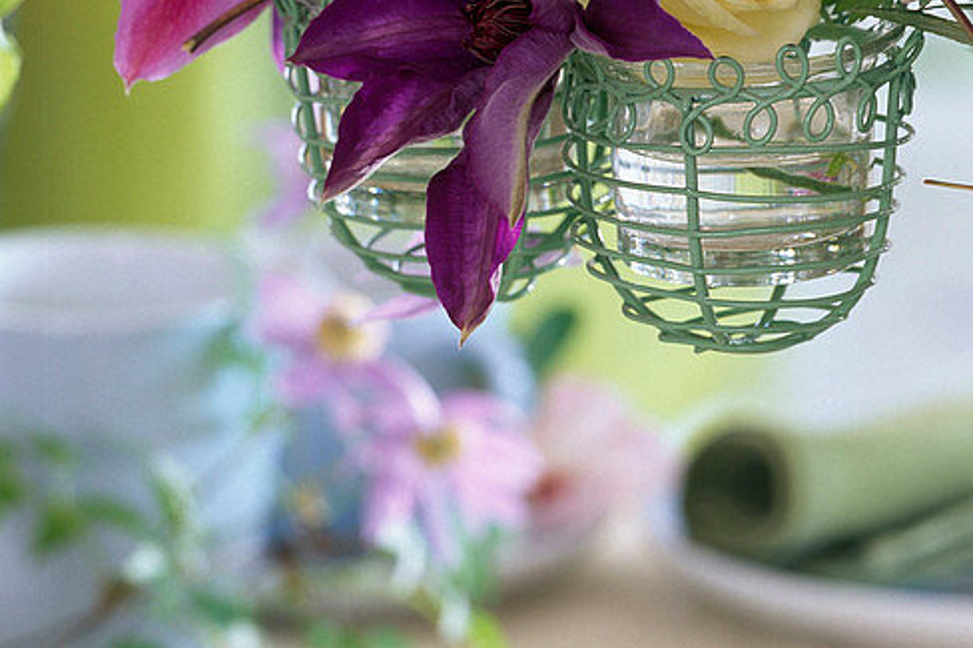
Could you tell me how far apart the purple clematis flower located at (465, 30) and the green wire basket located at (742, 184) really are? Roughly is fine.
About 0.07 m

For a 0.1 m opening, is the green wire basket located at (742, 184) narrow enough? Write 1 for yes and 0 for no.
1

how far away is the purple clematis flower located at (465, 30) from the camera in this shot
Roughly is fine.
About 0.72 m

